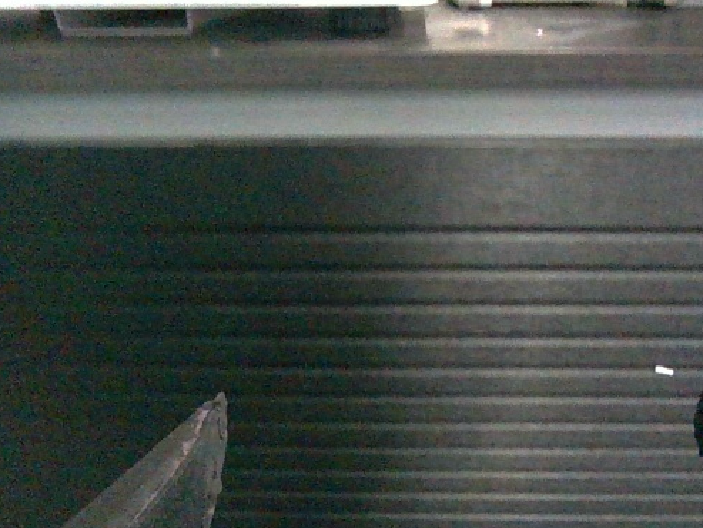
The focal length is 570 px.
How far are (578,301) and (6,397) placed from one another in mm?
334

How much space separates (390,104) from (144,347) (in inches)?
7.65

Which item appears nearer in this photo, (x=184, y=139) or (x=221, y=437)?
(x=221, y=437)

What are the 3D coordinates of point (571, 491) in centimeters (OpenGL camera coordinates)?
(14.6, -15.2, -36.8)

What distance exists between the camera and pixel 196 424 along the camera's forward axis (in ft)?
0.30

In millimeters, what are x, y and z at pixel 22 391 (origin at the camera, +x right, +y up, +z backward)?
(-193, -76, -354)

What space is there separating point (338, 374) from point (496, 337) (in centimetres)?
9.5

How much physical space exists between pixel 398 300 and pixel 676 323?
0.15 metres

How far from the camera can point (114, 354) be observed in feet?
1.12

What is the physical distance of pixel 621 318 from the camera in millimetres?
306

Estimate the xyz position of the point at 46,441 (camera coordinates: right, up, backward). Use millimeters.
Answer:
(-188, -110, -371)

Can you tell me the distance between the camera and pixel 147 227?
302 millimetres

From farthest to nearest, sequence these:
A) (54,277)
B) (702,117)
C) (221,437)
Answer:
(54,277), (702,117), (221,437)

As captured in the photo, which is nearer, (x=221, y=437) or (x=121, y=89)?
(x=221, y=437)

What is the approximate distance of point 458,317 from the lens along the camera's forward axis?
1.026 ft

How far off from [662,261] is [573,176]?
67mm

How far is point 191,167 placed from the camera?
0.938 ft

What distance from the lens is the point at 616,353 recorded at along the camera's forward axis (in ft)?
1.04

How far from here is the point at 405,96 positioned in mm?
266

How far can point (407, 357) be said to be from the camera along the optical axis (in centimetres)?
32.9

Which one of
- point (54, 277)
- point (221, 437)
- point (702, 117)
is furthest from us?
point (54, 277)

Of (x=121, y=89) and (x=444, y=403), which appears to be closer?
(x=121, y=89)

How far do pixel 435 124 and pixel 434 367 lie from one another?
0.456 ft
